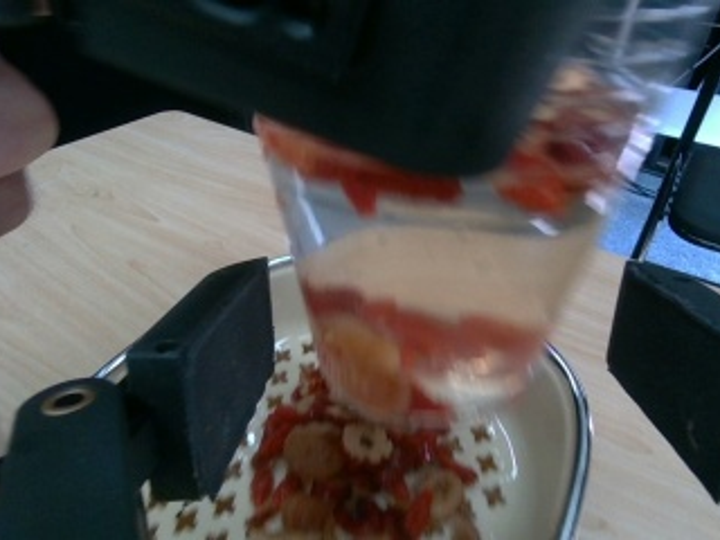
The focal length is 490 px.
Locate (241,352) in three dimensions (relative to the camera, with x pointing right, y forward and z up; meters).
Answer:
(-0.025, 0.108, -0.018)

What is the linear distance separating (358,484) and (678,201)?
0.90 meters

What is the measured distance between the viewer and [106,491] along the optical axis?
0.207ft

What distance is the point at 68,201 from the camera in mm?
507

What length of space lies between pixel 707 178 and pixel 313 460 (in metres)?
1.00

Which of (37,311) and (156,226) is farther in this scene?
(156,226)

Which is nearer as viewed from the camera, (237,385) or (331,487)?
(237,385)

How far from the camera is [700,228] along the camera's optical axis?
772mm

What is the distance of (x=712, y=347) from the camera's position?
0.09 metres

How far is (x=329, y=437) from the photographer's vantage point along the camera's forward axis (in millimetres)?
148

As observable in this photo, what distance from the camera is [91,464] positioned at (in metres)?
0.07

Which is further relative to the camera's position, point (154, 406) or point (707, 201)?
point (707, 201)

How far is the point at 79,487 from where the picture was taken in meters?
0.06

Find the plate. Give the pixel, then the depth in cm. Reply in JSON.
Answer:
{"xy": [563, 415], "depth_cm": 14.5}

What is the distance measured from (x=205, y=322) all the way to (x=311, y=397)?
85 millimetres

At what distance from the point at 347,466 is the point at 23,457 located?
0.09 m

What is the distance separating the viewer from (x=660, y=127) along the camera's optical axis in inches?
61.22

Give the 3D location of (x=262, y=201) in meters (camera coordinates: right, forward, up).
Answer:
(-0.098, 0.501, 0.069)
